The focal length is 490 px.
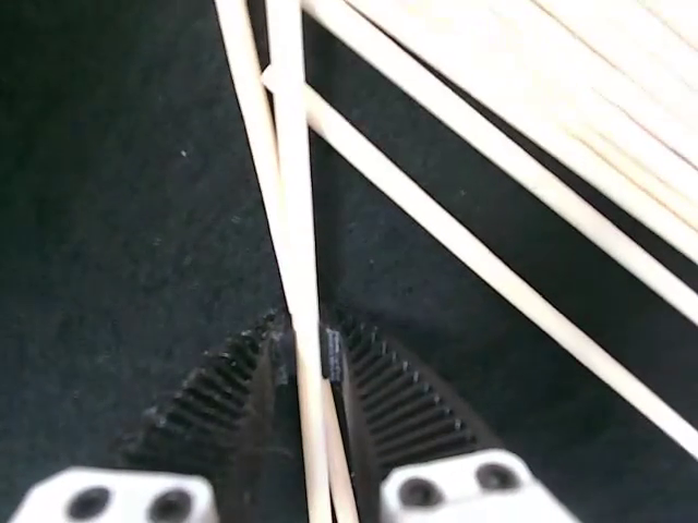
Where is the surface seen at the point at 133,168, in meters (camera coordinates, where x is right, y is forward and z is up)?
(-0.044, 0.105, 0.018)

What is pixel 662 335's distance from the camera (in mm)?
129

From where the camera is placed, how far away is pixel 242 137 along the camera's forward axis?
0.105 metres

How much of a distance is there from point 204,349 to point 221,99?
58mm

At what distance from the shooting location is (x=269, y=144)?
106 millimetres

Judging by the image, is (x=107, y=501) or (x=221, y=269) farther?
(x=221, y=269)

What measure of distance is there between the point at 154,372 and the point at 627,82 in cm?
12.7

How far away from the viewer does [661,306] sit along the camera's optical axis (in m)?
0.127

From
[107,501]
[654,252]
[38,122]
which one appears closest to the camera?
[107,501]

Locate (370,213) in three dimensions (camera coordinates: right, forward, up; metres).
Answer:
(0.006, 0.113, 0.009)

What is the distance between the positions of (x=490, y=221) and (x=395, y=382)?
44mm

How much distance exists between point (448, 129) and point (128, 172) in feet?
0.229

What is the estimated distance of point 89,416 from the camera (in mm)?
121

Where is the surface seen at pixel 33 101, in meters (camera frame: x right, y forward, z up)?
(-0.062, 0.100, 0.031)

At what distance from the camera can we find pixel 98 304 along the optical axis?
0.113 meters

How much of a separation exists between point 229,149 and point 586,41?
79 millimetres

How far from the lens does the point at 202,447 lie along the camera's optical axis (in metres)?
0.087

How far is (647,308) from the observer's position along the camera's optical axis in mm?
127

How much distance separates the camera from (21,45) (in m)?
0.097

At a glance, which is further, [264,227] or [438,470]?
[264,227]

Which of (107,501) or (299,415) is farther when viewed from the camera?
(299,415)

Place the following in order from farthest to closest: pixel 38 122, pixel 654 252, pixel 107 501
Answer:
1. pixel 654 252
2. pixel 38 122
3. pixel 107 501

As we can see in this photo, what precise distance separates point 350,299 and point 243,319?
0.026 meters
